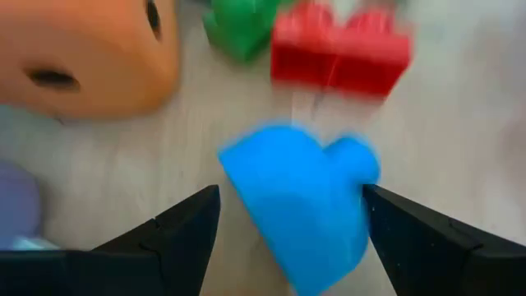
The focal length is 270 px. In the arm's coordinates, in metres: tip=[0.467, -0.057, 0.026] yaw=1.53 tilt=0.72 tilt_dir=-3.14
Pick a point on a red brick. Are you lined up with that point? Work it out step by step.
Red brick: at (341, 53)
Where the gripper would land if it went straight down: (289, 195)
Gap right in the image: about 0.026 m
Gap up in the image: about 0.065 m
Image right, in the arm's axes = (cos(yaw), sin(yaw)) = (cos(1.53), sin(1.53)) = (0.041, 0.999)
Image up, in the arm's axes = (-sin(yaw), cos(yaw)) = (-0.999, 0.041)
Move = gap right * image right + gap up * image up = 0.026 * (0.041, 0.999) + 0.065 * (-0.999, 0.041) = (-0.064, 0.029) m
New position = tip + move = (0.467, -0.057) + (-0.064, 0.029) = (0.403, -0.028) m
Distance to move = sqrt((-0.064)^2 + 0.029^2) = 0.070 m
Lined up (within 0.02 m)? 0.070 >= 0.02, so no
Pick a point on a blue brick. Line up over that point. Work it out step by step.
Blue brick: at (304, 205)
Where the gripper would land if it went straight down: (289, 195)
Gap right in the image: about 0.004 m
Gap up in the image: about -0.006 m
Image right, in the arm's axes = (cos(yaw), sin(yaw)) = (cos(1.53), sin(1.53)) = (0.041, 0.999)
Image up, in the arm's axes = (-sin(yaw), cos(yaw)) = (-0.999, 0.041)
Move = gap right * image right + gap up * image up = 0.004 * (0.041, 0.999) + (-0.006) * (-0.999, 0.041) = (0.006, 0.004) m
New position = tip + move = (0.467, -0.057) + (0.006, 0.004) = (0.473, -0.053) m
Distance to move = sqrt(0.006^2 + 0.004^2) = 0.007 m
Lined up before the move (within 0.02 m)? 0.007 < 0.02, so yes
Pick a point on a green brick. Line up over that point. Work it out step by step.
Green brick: at (242, 30)
Where the gripper would land if it went straight down: (289, 195)
Gap right in the image: about -0.021 m
Gap up in the image: about 0.083 m
Image right, in the arm's axes = (cos(yaw), sin(yaw)) = (cos(1.53), sin(1.53)) = (0.041, 0.999)
Image up, in the arm's axes = (-sin(yaw), cos(yaw)) = (-0.999, 0.041)
Move = gap right * image right + gap up * image up = -0.021 * (0.041, 0.999) + 0.083 * (-0.999, 0.041) = (-0.084, -0.018) m
New position = tip + move = (0.467, -0.057) + (-0.084, -0.018) = (0.383, -0.075) m
Distance to move = sqrt((-0.084)^2 + (-0.018)^2) = 0.086 m
Lined up before the move (within 0.02 m)? 0.086 >= 0.02, so no
